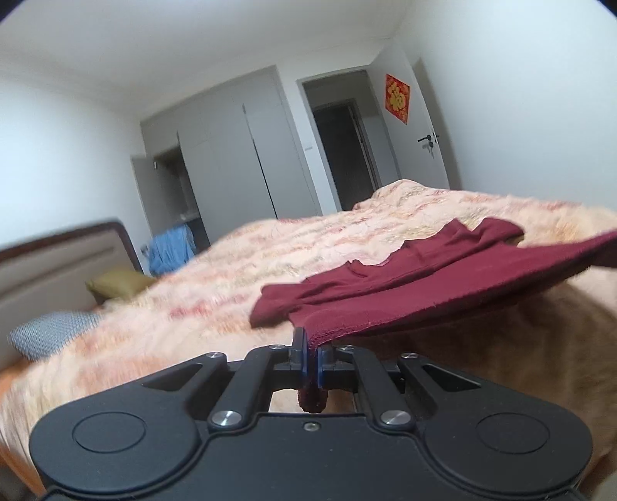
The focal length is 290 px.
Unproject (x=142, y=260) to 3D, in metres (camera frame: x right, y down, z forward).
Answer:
(-1.646, -0.041, 2.448)

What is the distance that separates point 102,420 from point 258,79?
3440 mm

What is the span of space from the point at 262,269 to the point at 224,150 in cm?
247.6

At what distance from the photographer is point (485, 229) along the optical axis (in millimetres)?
455

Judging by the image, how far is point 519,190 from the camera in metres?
1.788

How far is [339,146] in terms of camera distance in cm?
439.5

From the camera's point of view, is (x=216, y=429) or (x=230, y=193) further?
(x=230, y=193)

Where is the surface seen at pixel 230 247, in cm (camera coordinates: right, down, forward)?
(-46.7, -9.5, 161.0)

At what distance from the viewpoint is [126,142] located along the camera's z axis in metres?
2.455

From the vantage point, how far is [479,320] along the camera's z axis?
0.936 ft

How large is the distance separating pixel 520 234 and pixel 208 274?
105.9 cm

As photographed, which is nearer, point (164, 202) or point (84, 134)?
point (84, 134)

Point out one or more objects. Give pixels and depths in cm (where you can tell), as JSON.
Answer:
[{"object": "olive pillow", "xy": [118, 285], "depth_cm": 148.3}, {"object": "open doorway", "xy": [343, 150], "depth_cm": 441.3}, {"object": "peach patterned blanket", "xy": [216, 270]}, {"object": "dark red small garment", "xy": [417, 281]}]

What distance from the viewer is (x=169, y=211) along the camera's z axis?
10.197 ft

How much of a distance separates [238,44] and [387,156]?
2706 mm

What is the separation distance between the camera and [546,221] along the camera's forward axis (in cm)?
50.0

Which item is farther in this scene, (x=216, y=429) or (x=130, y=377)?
(x=130, y=377)

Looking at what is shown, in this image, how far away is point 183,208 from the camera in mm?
3464
